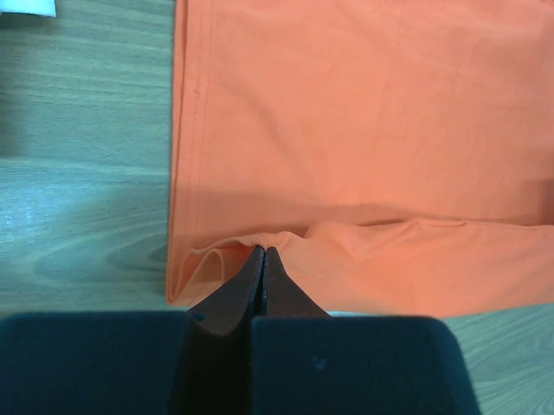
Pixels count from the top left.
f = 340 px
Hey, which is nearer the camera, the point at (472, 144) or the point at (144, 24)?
The point at (144, 24).
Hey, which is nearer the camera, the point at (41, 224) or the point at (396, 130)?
The point at (41, 224).
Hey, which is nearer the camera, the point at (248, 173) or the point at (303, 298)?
The point at (303, 298).
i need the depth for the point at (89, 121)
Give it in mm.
~184 millimeters.
